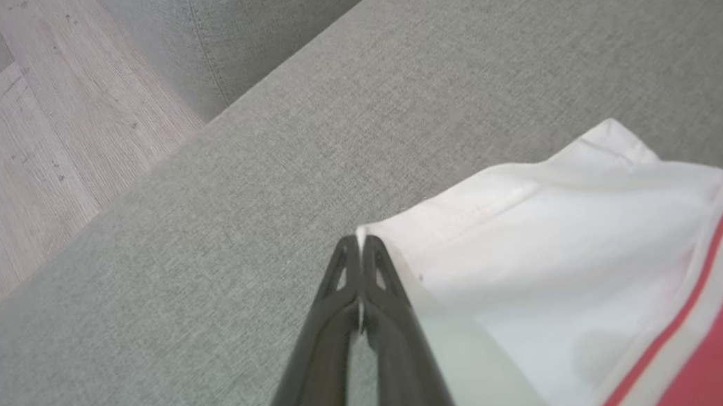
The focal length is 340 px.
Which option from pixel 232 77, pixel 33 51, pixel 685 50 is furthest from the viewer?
pixel 33 51

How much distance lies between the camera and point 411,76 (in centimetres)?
17.0

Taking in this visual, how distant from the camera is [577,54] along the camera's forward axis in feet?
0.526

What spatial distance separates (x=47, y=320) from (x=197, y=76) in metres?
0.226

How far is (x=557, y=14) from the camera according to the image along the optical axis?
17.0cm

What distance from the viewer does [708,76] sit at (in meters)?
0.148

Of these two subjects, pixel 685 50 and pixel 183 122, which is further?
pixel 183 122

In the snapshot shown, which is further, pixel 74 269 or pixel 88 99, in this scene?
pixel 88 99

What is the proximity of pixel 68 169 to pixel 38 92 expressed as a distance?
0.204 m

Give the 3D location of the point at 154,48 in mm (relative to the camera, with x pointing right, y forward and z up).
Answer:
(-195, 319, 146)

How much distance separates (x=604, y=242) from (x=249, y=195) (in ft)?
0.482

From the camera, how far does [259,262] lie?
0.147 meters

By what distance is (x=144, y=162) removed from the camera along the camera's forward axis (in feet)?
1.942

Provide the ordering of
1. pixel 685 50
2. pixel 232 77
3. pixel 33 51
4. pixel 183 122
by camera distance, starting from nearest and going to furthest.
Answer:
pixel 685 50 → pixel 232 77 → pixel 183 122 → pixel 33 51

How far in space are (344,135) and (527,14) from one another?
11.1 centimetres

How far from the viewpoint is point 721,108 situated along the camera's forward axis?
0.143 metres

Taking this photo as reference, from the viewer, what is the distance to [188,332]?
0.141 m

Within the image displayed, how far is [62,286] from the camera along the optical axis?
0.534 ft

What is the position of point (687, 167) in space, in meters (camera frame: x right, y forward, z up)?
(0.128, 0.130, 0.014)

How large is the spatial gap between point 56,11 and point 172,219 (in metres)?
0.906

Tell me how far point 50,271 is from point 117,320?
0.191ft

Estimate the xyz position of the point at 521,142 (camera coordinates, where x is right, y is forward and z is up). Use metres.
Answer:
(0.070, 0.149, 0.026)

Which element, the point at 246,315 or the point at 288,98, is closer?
the point at 246,315
